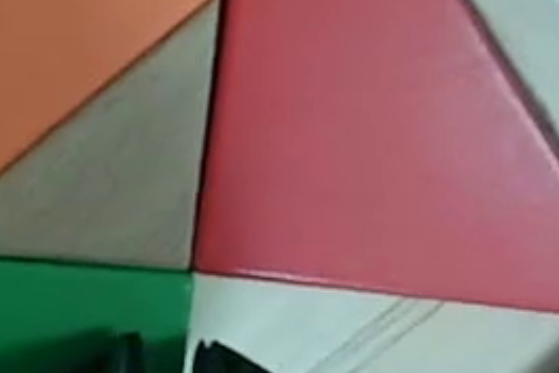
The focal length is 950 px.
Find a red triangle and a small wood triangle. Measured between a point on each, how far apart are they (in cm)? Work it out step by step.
Red triangle: at (384, 164), depth ~ 12.7 cm
Small wood triangle: at (102, 191), depth ~ 12.0 cm
Offset across the image ~ 3.7 cm
Depth offset = 12.7 - 12.0 = 0.7 cm
Distance = sqrt(offset across the image**2 + depth offset**2) = sqrt(3.7**2 + 0.7**2) = 3.8 cm
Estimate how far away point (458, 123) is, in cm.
12.8
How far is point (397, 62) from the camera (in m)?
0.125
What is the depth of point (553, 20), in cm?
12.8
